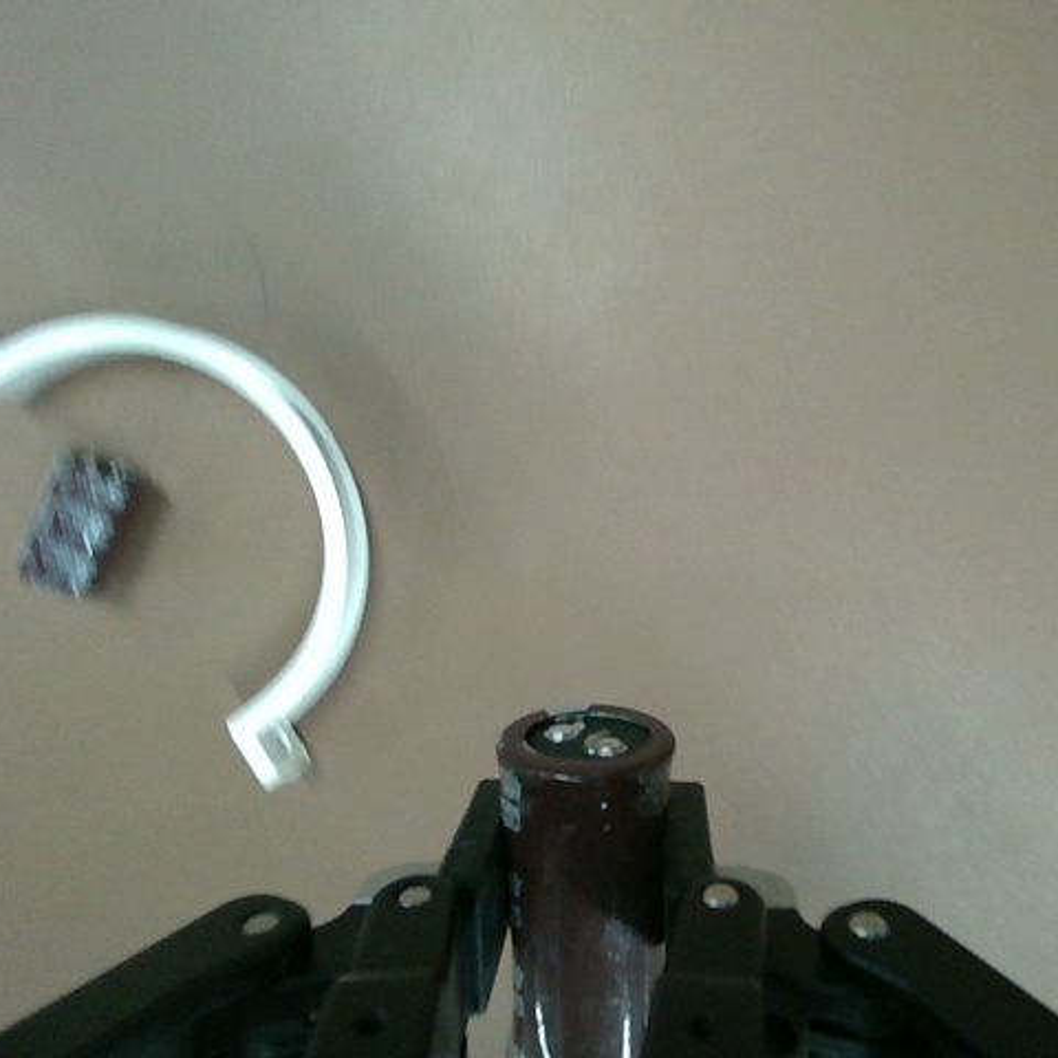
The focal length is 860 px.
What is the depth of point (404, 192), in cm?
30.9
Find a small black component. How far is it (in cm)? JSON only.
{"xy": [78, 521], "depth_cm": 30.4}
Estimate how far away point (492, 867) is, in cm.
13.5
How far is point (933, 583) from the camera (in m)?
0.32
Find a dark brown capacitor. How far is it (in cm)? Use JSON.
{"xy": [585, 871], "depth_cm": 13.5}
